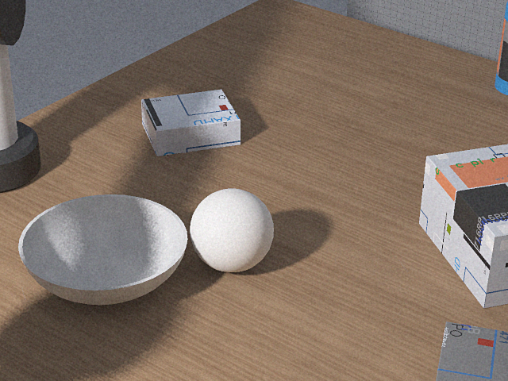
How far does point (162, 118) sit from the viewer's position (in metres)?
1.06

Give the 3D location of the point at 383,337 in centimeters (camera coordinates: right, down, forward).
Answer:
(9.7, 11.0, 83.4)

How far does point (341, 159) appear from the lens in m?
1.05

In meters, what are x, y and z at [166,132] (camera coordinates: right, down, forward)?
(-0.082, -0.054, 1.041)

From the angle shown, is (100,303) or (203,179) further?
(203,179)

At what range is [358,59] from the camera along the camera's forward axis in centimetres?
123.8

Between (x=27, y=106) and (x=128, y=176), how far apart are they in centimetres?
185.1

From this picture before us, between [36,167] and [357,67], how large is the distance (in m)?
0.39

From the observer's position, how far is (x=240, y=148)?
1.07m

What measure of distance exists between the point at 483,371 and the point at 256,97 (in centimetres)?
47.8

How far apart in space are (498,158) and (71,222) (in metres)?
0.35

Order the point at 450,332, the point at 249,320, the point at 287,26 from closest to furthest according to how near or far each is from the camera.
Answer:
the point at 450,332
the point at 249,320
the point at 287,26

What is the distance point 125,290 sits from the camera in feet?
2.70

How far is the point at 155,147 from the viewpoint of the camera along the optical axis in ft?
3.44

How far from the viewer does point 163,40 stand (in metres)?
3.15

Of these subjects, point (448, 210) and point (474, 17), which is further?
point (474, 17)

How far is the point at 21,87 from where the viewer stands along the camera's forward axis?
9.495 feet
